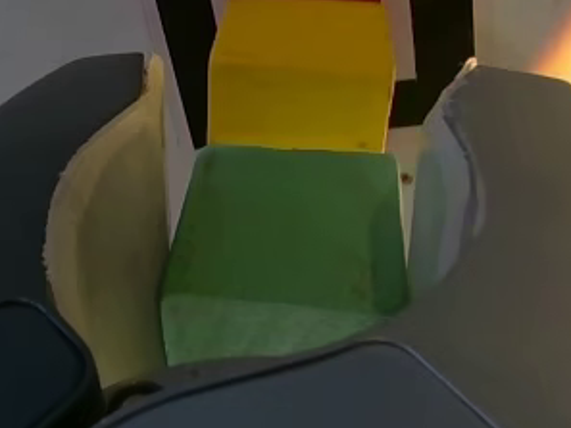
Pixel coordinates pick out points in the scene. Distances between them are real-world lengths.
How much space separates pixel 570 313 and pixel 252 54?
0.385 ft

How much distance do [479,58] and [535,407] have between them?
0.20 m

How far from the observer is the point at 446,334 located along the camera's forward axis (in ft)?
0.23

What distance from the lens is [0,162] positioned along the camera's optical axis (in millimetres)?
86

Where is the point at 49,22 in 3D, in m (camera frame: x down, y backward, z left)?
(-0.066, -0.245, 0.081)

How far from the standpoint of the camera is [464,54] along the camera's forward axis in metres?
0.25

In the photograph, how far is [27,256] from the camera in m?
0.08

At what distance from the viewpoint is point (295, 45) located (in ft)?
0.58

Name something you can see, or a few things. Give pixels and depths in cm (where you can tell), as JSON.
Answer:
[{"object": "green cube", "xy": [285, 258]}, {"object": "yellow cube", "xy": [302, 75], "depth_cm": 17.2}]

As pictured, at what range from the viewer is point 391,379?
6.4cm

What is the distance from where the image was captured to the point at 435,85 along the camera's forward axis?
0.26m

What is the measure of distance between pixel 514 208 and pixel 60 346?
1.84 inches

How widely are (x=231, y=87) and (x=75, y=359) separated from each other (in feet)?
0.38

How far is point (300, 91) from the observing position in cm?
17.4

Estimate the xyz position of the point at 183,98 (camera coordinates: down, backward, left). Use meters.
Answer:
(-0.041, -0.261, 0.036)
